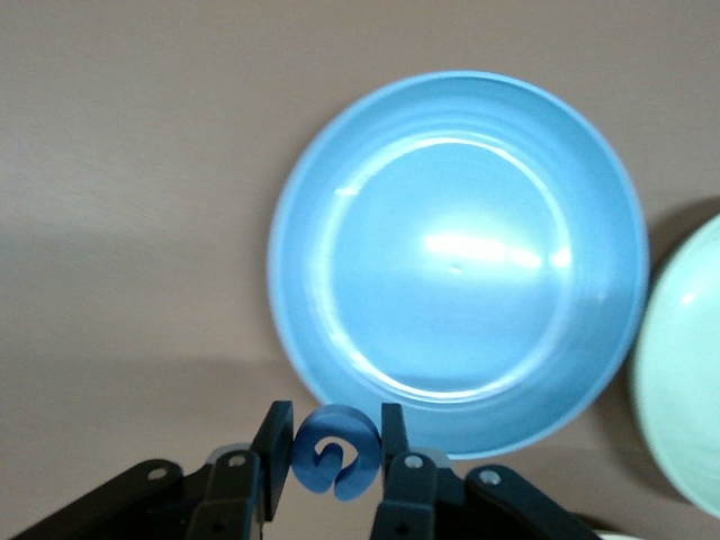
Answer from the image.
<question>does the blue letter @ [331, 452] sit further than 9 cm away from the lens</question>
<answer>yes</answer>
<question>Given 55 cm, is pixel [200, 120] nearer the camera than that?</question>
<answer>yes</answer>
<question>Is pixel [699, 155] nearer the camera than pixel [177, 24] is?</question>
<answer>no</answer>
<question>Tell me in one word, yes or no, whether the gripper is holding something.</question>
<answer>Yes</answer>
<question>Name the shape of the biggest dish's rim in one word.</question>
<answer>Circle</answer>
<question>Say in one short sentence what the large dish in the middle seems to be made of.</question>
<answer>It seems to be made of plastic.</answer>
